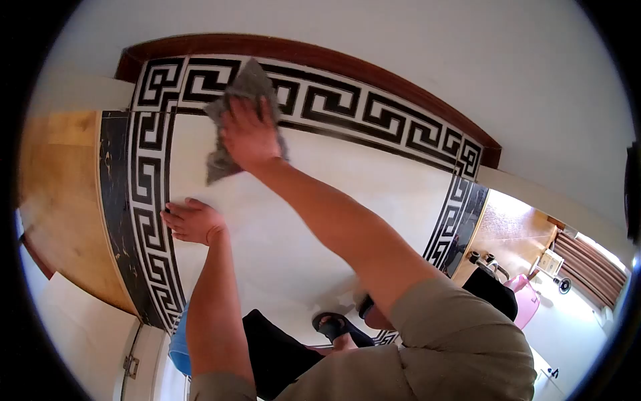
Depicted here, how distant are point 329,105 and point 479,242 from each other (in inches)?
37.06

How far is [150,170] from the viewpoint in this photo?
34.4 cm

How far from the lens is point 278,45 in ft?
0.962

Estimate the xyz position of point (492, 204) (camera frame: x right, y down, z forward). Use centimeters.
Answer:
(74.6, 4.7, 71.6)

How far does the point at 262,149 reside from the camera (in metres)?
0.355

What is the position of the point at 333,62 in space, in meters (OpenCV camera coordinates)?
(0.011, -0.267, 0.355)

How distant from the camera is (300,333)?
24.62 inches

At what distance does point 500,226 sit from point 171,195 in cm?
138.2

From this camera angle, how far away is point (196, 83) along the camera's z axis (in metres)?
0.315

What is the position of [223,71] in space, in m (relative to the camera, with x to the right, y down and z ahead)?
(-0.216, -0.252, 0.325)

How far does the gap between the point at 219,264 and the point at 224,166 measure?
8.05 inches

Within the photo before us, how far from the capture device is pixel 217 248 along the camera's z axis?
1.122 ft

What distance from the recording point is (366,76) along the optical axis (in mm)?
389

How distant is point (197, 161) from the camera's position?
0.366 metres

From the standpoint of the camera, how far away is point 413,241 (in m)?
0.682
